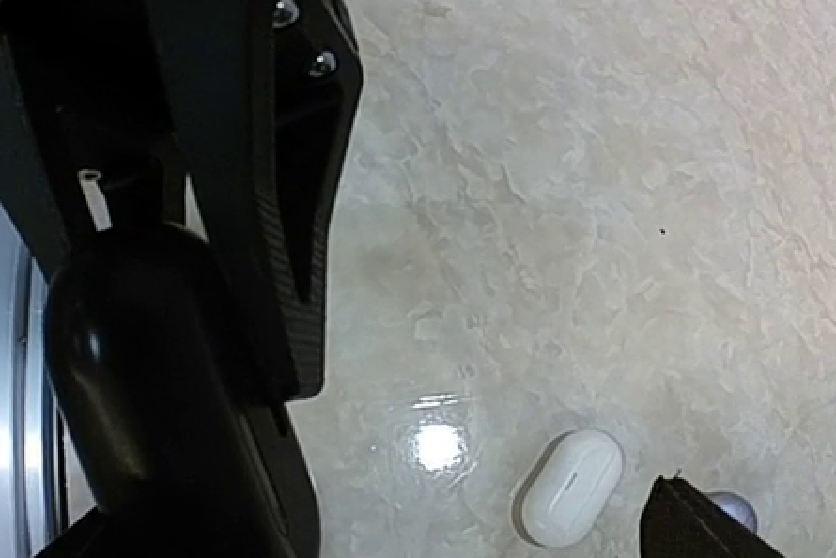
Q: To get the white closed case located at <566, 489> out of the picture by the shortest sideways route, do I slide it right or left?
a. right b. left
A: a. right
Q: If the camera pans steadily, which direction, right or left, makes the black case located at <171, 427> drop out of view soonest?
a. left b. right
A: b. right
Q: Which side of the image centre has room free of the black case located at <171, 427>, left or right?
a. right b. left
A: a. right
